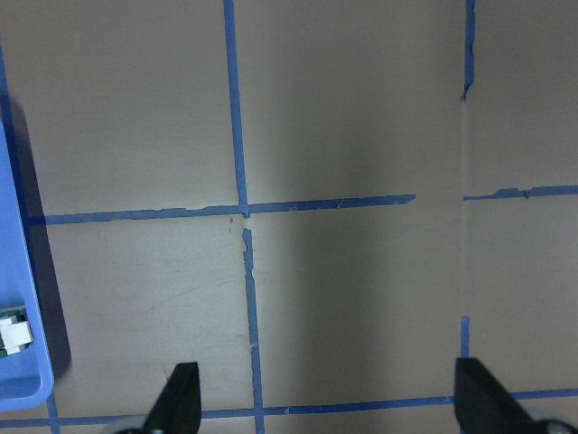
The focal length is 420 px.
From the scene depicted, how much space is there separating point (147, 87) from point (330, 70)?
190 millimetres

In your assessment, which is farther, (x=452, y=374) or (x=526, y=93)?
(x=452, y=374)

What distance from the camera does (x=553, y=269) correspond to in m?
0.468

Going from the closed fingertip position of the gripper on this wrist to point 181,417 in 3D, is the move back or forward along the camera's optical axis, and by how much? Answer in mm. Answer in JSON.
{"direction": "back", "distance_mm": 37}

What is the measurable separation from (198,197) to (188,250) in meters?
0.059

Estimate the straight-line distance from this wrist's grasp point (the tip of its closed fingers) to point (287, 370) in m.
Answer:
0.345

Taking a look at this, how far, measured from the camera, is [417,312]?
1.555 feet

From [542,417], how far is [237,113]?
19.65 inches

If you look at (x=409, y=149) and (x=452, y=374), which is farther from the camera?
(x=452, y=374)

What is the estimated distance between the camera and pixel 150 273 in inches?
18.29

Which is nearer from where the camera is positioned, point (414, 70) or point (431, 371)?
point (414, 70)

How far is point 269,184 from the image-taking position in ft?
1.477

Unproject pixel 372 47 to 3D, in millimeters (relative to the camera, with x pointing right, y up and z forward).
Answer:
(83, 175, 429)

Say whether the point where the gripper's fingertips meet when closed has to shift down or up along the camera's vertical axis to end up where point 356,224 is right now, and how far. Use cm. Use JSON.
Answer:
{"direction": "up", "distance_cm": 5.1}

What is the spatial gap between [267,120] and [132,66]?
0.488 ft

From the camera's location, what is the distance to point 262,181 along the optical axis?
0.450 meters

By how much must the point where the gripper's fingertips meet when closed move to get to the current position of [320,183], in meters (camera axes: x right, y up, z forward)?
(0.018, 0.095, 0.290)

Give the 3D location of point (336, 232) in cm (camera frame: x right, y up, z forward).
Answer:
(4.9, -1.5, 45.9)

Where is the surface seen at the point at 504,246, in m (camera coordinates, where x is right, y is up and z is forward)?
(0.235, -0.031, 0.463)

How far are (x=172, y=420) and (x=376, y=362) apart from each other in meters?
0.406

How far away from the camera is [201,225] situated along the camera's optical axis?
1.498ft

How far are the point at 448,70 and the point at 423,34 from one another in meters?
0.045

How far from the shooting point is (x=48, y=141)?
1.447 ft

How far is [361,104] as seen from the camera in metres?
0.438

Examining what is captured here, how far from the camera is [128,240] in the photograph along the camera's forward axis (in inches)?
18.06
